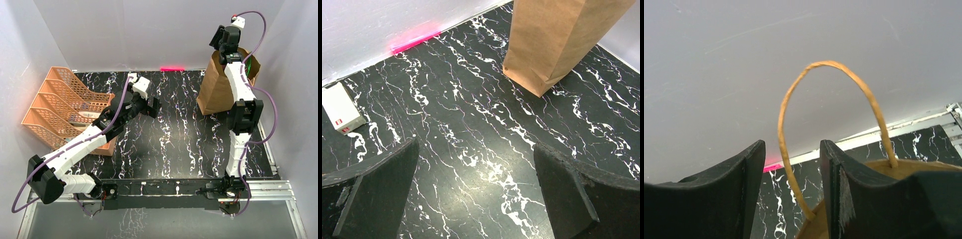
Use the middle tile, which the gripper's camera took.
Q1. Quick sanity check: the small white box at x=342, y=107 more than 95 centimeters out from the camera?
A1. No

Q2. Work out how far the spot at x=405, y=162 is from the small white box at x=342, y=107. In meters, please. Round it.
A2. 0.40 meters

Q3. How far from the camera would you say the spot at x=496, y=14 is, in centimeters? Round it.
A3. 65 centimeters

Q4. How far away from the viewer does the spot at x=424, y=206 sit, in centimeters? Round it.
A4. 37 centimeters

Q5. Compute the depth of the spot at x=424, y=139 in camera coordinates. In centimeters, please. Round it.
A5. 44 centimeters

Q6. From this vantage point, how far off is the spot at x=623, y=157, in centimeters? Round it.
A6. 43 centimeters

